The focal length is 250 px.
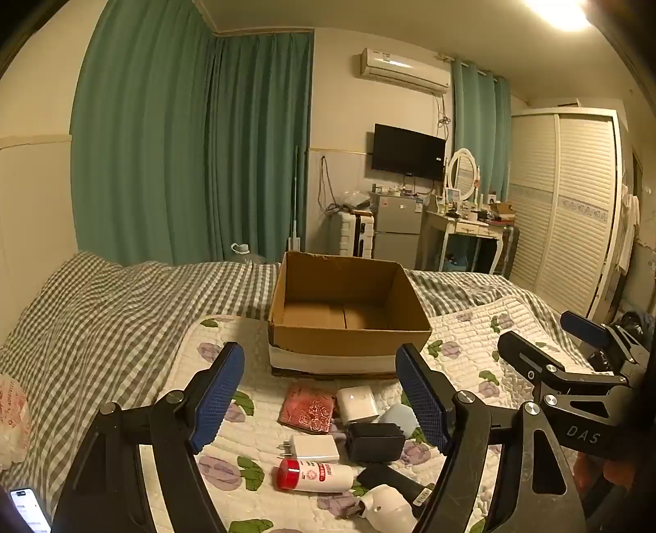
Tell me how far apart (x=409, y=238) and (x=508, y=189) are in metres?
1.552

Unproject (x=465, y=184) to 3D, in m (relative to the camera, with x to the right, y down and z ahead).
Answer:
(1.481, -0.967, 2.096)

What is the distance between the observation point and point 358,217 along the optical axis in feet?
6.118

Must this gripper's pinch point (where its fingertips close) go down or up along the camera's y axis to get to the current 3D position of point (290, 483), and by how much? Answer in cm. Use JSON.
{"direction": "down", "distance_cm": 16.9}

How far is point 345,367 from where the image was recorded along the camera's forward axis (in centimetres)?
33.7

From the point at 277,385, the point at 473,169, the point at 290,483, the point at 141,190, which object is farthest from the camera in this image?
the point at 473,169

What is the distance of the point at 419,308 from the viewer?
368 mm

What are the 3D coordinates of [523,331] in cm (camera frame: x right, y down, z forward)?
(48.3, 12.0, 43.9)

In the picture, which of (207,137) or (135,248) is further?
(207,137)

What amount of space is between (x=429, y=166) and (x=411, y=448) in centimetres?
240.7

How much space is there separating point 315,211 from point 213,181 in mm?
993

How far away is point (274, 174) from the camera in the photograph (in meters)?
2.146

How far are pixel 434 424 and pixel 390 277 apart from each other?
42.4 centimetres

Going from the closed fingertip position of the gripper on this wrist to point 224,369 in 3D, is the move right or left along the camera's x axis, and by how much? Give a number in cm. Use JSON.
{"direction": "left", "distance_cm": 3.9}

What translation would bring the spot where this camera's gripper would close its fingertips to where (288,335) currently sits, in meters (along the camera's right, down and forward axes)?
(-0.035, 0.032, 0.171)

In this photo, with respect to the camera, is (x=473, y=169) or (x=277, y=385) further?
(x=473, y=169)

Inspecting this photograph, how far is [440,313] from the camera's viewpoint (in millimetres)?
528

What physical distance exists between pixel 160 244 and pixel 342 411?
4.783 ft

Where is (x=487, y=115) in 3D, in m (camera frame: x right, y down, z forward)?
(1.818, -1.768, 1.811)

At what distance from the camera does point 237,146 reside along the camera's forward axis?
1984mm

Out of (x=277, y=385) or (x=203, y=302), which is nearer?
(x=277, y=385)

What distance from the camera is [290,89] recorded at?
1794mm

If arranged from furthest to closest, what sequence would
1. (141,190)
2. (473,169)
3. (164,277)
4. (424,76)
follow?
(473,169) → (424,76) → (141,190) → (164,277)

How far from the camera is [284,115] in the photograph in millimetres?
1910

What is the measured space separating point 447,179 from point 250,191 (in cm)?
187.6

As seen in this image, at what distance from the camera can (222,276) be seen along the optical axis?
594mm

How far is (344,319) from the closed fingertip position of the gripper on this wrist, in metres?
0.357
